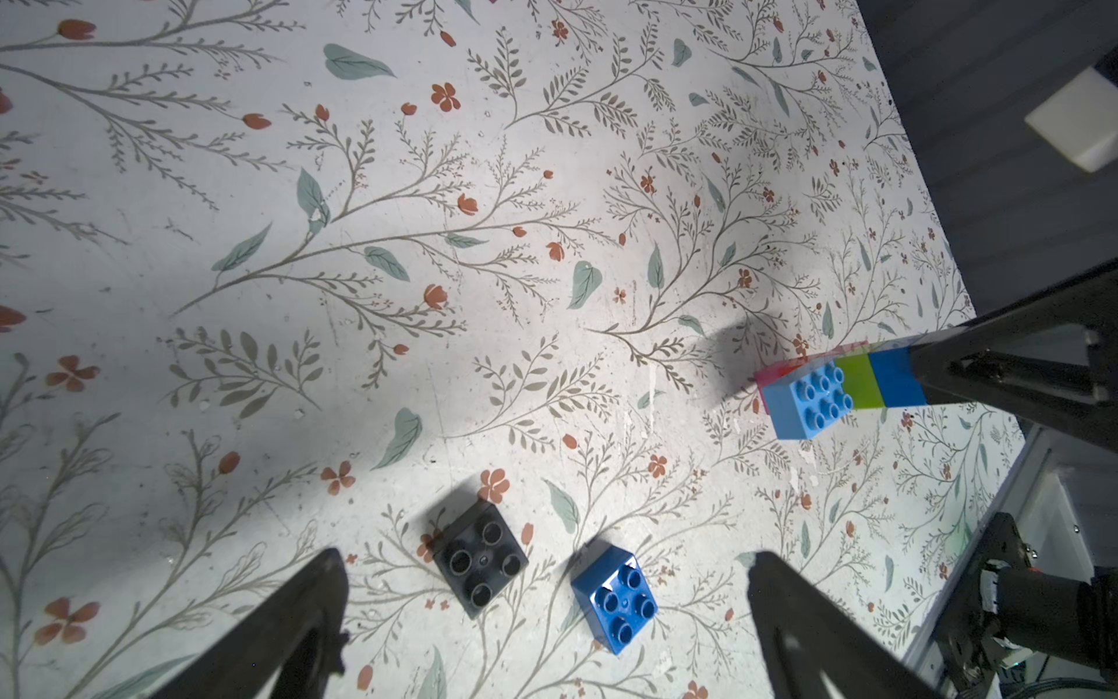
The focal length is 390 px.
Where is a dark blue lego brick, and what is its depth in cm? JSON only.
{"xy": [611, 586], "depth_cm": 19.3}
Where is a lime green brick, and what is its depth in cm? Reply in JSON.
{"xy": [859, 384], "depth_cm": 23.8}
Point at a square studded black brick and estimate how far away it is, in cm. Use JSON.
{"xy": [479, 557], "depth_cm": 16.8}
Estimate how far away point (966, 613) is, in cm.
35.4
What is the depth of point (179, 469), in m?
0.144
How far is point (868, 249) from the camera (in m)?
0.409
